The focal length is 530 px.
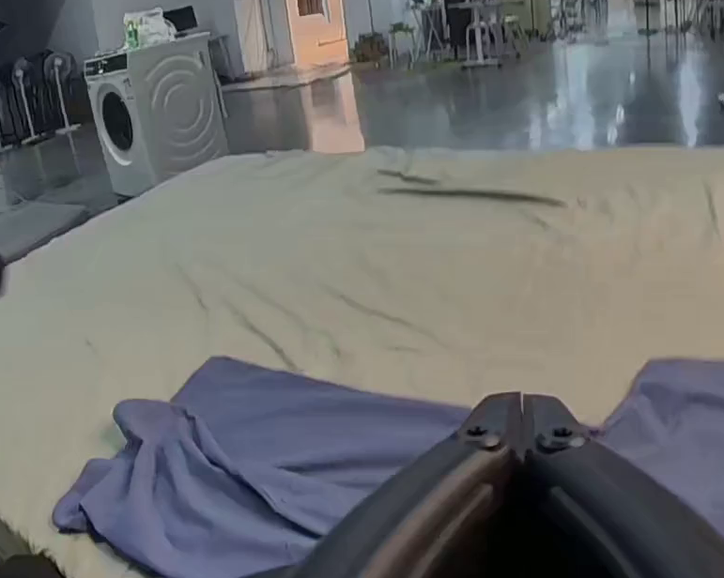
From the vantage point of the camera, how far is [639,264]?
622 mm

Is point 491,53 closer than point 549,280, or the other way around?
point 549,280

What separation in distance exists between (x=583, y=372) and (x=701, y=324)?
0.497 feet

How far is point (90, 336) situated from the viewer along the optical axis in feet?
2.473

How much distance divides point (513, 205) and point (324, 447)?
55.8 centimetres

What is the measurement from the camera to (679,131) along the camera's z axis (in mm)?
2491

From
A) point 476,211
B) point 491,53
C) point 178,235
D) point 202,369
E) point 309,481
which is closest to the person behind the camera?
point 309,481

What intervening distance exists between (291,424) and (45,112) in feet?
23.578

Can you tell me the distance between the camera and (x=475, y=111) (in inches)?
146.68

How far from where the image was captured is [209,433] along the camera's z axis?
1.708 feet

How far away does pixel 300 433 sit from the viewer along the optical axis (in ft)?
1.649

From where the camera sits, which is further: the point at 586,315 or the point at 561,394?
the point at 586,315

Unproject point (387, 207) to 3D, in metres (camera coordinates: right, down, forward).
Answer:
(0.045, -0.146, 0.966)

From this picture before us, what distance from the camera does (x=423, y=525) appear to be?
0.075 meters

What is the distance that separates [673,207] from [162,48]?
268.1 cm

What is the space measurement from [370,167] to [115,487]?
906mm

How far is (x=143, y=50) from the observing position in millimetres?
2492

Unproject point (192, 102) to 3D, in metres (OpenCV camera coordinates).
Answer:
(-0.988, -0.977, 2.831)

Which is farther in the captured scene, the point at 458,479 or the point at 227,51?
the point at 227,51

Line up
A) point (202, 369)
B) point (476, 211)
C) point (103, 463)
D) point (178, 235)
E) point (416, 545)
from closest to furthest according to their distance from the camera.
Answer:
point (416, 545), point (103, 463), point (202, 369), point (476, 211), point (178, 235)

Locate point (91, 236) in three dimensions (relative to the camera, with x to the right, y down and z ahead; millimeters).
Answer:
(-627, -88, 1156)

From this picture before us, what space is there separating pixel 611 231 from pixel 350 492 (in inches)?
21.09

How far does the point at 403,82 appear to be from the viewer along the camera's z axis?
17.065ft
